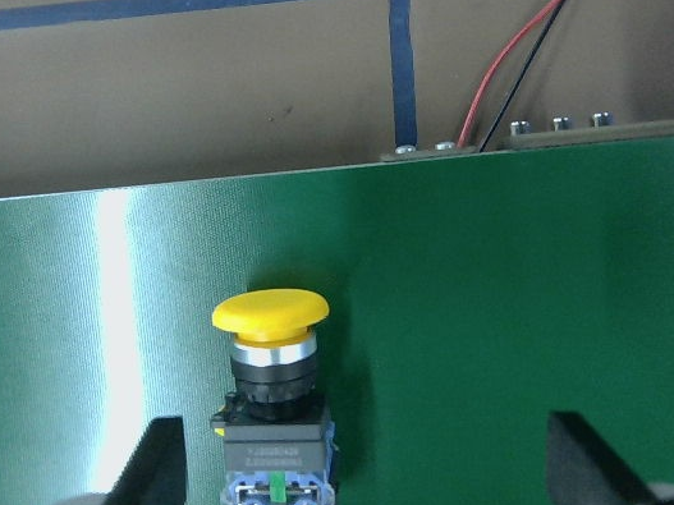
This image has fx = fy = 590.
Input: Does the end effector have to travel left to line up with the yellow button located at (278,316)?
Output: Yes.
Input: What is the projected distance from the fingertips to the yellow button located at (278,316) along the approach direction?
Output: 4.5 cm.
